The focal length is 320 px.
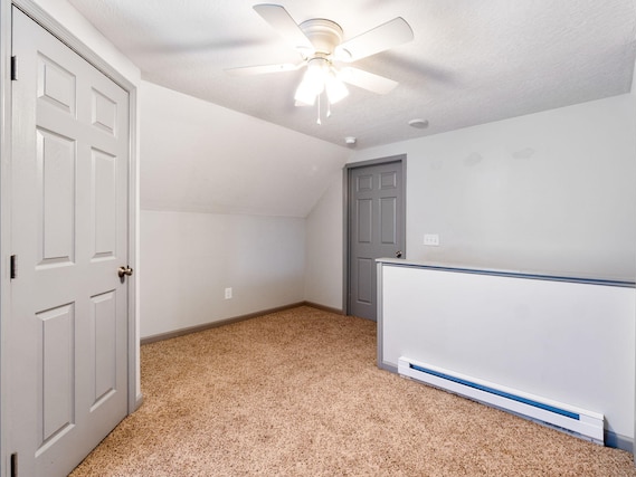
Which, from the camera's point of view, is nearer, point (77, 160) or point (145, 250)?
point (77, 160)

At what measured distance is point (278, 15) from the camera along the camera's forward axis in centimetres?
129

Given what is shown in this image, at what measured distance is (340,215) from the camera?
4.41 meters

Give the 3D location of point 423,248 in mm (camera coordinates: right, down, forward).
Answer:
(1193, 114, 3601)

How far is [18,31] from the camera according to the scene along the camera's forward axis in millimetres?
1238

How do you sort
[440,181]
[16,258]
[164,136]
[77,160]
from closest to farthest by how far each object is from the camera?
1. [16,258]
2. [77,160]
3. [164,136]
4. [440,181]

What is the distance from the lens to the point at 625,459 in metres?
1.62

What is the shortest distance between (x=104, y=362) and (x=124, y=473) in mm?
558

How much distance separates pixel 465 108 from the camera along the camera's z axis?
277cm

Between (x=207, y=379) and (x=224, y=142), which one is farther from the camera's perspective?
(x=224, y=142)

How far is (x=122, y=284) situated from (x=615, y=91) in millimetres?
3746

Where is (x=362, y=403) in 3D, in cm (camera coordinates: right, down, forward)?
(30, 111, 214)

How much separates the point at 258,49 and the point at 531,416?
9.03 feet

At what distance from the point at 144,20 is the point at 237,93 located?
2.92 ft

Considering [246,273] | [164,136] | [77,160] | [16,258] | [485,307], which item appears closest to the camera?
[16,258]

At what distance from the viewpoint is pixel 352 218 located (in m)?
4.34

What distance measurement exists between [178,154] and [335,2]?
205 centimetres

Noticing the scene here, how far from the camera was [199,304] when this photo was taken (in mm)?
3641

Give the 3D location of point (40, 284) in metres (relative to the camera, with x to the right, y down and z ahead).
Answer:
(-1.18, 0.20, 1.36)

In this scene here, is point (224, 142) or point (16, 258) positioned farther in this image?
point (224, 142)

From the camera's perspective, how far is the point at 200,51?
192cm

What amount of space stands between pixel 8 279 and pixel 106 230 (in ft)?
1.95

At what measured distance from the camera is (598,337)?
177 cm
